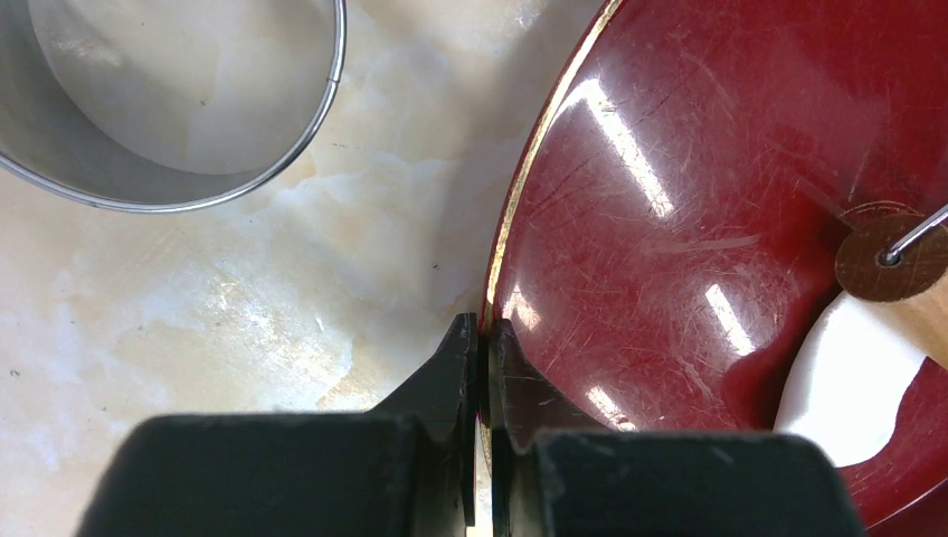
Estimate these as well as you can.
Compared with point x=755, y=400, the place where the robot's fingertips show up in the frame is higher.
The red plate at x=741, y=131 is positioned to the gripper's right.
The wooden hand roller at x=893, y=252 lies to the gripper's right.
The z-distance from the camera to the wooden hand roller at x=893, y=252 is 15.1 cm.
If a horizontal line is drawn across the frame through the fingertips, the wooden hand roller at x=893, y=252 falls above it.
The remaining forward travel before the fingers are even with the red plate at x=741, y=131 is 4.5 cm.
